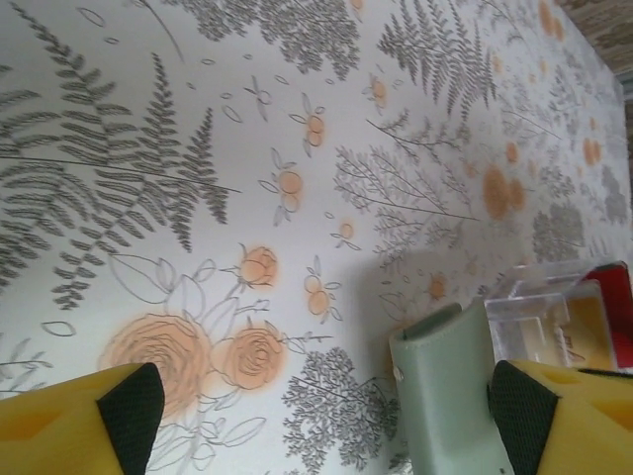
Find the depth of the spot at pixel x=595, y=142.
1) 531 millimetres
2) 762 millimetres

1) 531 millimetres

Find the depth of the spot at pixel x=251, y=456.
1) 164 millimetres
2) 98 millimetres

1) 164 millimetres

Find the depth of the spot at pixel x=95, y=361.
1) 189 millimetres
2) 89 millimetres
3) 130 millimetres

3) 130 millimetres

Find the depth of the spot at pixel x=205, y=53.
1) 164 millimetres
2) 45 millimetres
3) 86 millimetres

1) 164 millimetres

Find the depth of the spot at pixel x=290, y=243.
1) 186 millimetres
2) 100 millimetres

1) 186 millimetres

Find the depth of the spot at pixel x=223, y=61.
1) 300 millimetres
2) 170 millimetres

2) 170 millimetres

